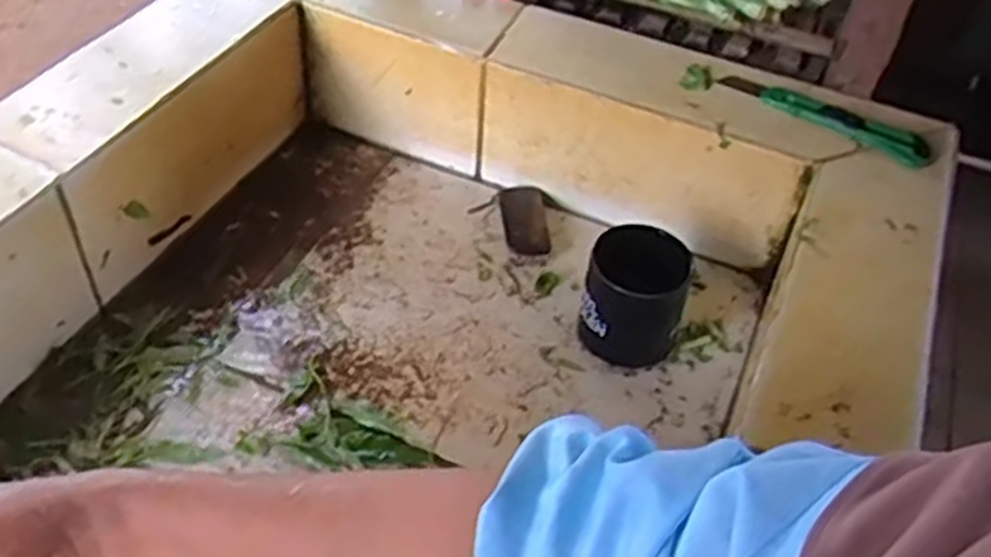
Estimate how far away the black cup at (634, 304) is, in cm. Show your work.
Opposite edges: (634, 224), (634, 368)
True size: about 12.2 cm
Size in pixels = 368 - 224 = 144 px
Focal length: about 890 px
Distance from the camera = focal length * true size / size in pixels = 890 * 12.2 / 144 = 75.4 cm
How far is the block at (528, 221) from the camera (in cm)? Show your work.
Opposite edges: (519, 186), (531, 255)
True size: about 6.9 cm
Size in pixels = sqrt((531 - 519)^2 + (255 - 186)^2) = 70 px
Distance from the camera = focal length * true size / size in pixels = 890 * 6.9 / 70 = 87.7 cm
